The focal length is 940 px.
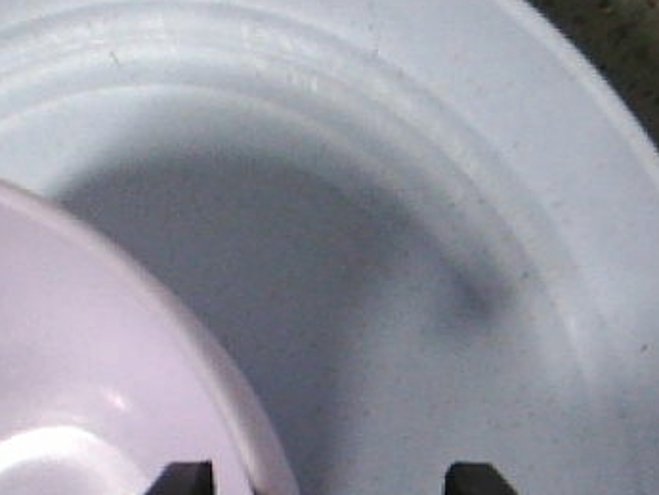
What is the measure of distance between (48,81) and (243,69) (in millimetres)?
37

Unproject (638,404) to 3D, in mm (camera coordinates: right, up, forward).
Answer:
(50, -25, 152)

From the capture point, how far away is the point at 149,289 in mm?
124

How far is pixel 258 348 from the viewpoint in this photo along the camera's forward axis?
176 mm

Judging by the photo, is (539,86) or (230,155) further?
(230,155)

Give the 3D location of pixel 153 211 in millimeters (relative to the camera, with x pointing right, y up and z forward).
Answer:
(-34, 7, 185)

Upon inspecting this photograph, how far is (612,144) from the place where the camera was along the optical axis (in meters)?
0.148

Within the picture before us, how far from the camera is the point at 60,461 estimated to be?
7.01 inches

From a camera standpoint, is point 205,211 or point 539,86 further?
point 205,211

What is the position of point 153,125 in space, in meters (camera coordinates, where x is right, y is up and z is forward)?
(-0.034, 0.024, 0.186)

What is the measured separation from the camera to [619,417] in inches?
6.10

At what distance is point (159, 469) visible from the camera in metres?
0.169

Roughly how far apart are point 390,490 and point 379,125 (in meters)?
0.066

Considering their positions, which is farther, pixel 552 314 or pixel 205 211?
pixel 205 211

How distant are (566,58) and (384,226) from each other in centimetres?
4.4

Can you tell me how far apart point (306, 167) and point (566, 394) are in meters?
0.063

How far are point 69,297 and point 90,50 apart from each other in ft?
0.165

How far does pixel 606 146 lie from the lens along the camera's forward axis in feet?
0.488

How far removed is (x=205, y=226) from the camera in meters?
0.182

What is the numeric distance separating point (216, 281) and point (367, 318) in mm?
30

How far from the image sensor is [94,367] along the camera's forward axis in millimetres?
172
